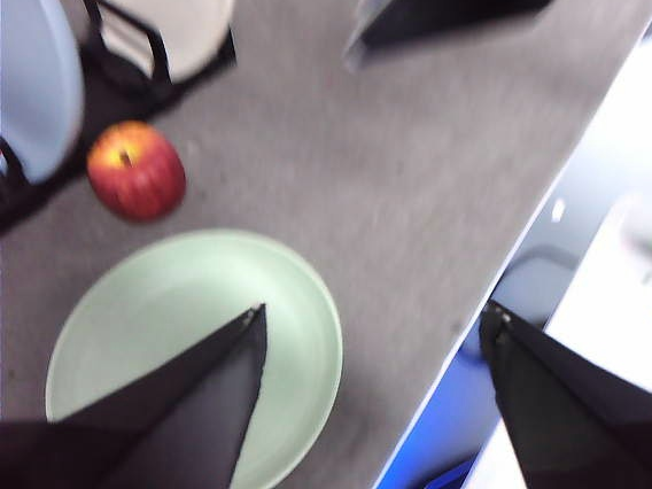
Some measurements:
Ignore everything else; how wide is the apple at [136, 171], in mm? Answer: Something like 69 mm.
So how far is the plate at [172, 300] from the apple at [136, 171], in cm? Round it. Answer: Straight line: 10 cm.
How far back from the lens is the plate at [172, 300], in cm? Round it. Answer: Roughly 41 cm from the viewpoint.
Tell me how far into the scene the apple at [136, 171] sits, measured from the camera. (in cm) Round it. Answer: Roughly 41 cm.
